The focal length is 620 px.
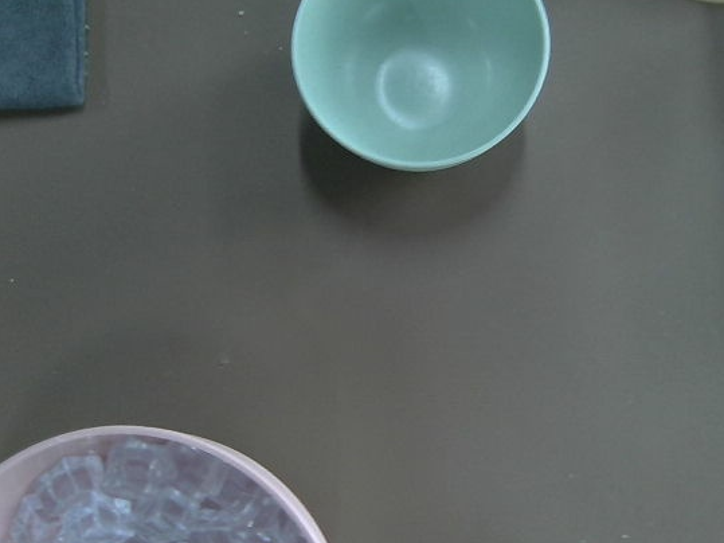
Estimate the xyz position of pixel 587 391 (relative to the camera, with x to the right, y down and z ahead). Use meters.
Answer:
(0.128, 0.068, 0.346)

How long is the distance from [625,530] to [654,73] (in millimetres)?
263

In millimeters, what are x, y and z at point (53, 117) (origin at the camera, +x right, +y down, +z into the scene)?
(-194, -97, 398)

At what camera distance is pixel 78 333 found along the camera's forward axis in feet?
1.248

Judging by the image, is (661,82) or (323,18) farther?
(661,82)

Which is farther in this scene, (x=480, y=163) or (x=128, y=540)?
(x=480, y=163)

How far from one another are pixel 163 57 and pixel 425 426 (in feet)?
0.911

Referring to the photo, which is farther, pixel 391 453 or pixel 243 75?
pixel 243 75

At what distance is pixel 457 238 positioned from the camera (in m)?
0.363

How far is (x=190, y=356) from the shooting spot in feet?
1.219

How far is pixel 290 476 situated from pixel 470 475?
10.3 centimetres

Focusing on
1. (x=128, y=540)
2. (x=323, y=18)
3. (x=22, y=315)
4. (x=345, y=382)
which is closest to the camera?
(x=128, y=540)

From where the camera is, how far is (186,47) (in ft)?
1.292

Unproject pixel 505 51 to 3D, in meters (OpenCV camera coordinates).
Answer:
(0.079, -0.121, 0.341)

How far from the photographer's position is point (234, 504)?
292 mm

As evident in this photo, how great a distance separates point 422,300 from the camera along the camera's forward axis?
1.185ft

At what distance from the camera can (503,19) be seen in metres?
0.337

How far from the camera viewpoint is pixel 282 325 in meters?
0.368

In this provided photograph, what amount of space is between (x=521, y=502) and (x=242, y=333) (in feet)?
0.611

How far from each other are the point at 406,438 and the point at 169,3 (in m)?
0.306

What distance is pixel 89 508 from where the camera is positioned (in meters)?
0.300

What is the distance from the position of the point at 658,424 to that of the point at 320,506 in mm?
196

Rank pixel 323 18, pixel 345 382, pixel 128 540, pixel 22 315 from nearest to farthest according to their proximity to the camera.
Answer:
pixel 128 540 → pixel 323 18 → pixel 345 382 → pixel 22 315
